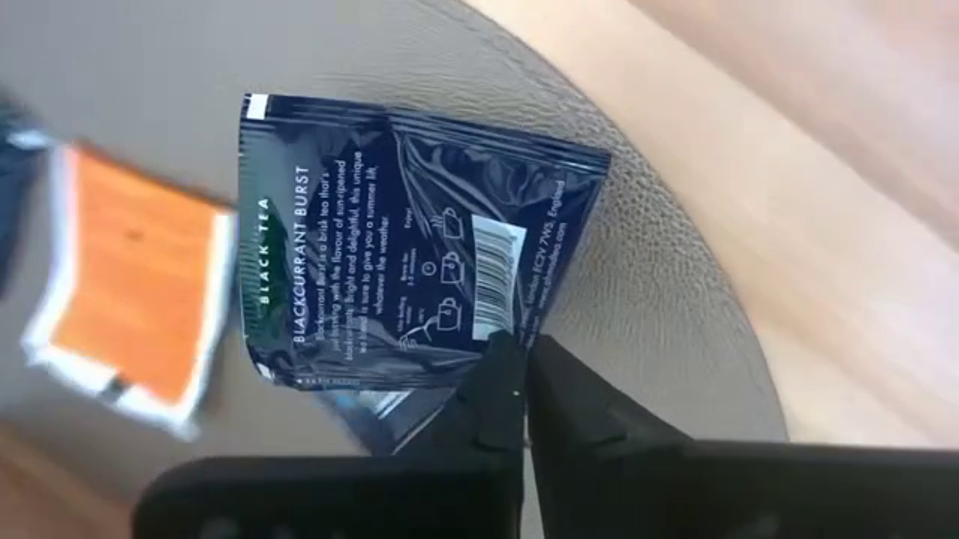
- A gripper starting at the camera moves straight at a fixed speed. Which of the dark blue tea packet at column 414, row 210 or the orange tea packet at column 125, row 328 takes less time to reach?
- The dark blue tea packet.
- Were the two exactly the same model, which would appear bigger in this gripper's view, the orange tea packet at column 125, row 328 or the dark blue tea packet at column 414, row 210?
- The dark blue tea packet.
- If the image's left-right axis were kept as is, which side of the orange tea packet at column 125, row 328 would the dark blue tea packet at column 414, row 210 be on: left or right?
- Right.
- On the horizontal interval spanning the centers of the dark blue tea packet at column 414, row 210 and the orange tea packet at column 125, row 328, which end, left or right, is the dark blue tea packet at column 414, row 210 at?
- Right.
